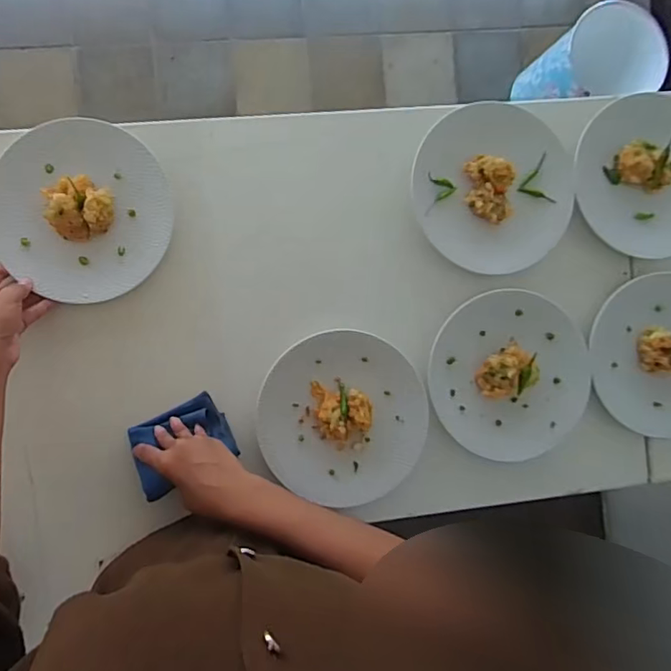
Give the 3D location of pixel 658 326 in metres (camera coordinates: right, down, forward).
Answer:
(0.395, -0.014, 0.757)

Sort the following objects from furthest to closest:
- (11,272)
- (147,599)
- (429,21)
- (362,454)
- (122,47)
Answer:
(429,21)
(122,47)
(362,454)
(11,272)
(147,599)

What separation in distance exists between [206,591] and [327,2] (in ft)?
5.211

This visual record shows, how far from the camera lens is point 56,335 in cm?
55.1

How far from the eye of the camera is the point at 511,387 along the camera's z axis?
68.3cm

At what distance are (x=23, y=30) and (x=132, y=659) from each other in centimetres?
153.6

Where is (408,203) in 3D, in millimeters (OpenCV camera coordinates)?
(80, -159, 652)

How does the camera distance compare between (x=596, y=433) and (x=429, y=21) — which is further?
(x=429, y=21)

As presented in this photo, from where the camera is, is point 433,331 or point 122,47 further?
point 122,47

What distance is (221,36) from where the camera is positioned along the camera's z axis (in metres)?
1.365

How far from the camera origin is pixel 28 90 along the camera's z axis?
1227 millimetres

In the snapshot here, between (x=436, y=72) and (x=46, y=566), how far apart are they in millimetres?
1551

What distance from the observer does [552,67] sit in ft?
4.742

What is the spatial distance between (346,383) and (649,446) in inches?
16.63

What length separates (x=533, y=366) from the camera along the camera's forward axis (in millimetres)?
692

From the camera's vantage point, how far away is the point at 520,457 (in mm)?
718

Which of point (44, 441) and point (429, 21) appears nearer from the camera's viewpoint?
point (44, 441)

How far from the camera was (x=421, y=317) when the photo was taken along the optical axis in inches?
26.01

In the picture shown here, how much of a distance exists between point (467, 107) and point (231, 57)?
3.128 ft

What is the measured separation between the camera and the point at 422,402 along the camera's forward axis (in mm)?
667

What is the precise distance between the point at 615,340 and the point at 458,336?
8.29 inches

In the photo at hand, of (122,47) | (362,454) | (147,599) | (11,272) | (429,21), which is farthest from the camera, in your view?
(429,21)

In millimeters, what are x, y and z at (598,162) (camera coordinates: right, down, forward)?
(322, -223, 736)
